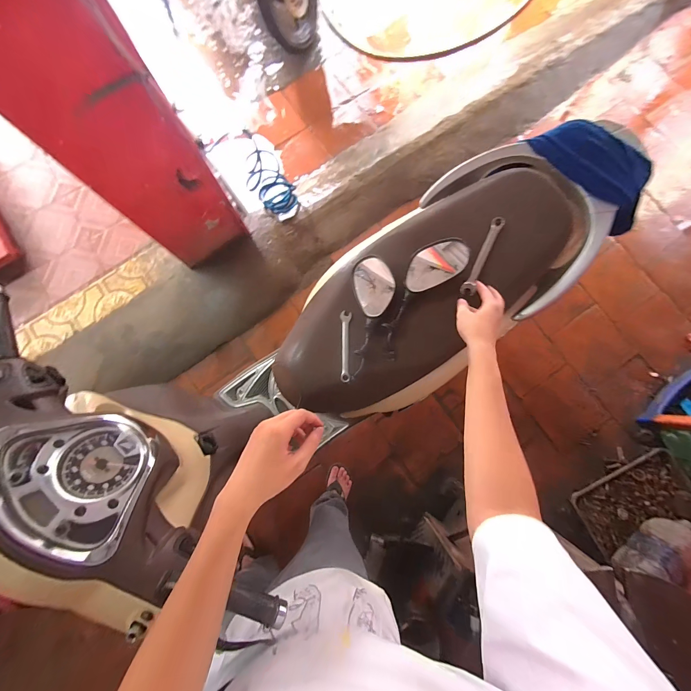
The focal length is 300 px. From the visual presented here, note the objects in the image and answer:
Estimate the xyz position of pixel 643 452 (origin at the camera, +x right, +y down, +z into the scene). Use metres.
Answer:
(1.284, 0.462, 1.309)

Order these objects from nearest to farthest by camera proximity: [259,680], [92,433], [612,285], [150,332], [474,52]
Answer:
[259,680] < [92,433] < [150,332] < [612,285] < [474,52]

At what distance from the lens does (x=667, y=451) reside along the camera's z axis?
1264 mm

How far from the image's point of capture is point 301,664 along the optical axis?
0.342 meters

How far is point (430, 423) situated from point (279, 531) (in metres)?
0.793

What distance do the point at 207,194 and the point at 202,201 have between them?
0.035m

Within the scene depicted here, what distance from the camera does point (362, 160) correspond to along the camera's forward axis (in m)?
1.542

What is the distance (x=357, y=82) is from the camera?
6.298 feet

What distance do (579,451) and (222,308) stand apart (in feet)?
5.637

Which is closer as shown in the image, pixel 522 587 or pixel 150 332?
pixel 522 587

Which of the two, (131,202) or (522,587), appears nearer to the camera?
(522,587)

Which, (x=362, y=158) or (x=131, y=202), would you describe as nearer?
(x=131, y=202)

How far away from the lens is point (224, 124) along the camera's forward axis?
71.55 inches

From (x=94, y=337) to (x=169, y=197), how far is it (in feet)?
2.568

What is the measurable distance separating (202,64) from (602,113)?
2.102m

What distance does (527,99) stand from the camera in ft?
5.344

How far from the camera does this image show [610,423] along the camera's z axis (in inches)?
52.84

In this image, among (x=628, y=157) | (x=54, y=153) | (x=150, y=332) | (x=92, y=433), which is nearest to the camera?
(x=92, y=433)

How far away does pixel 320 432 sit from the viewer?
0.430 metres

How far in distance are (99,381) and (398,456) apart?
1.348 m

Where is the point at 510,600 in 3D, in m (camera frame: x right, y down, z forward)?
(0.157, 0.243, 0.289)

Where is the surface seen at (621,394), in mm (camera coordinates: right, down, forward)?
(1236, 218, 1361)

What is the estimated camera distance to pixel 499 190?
677 mm
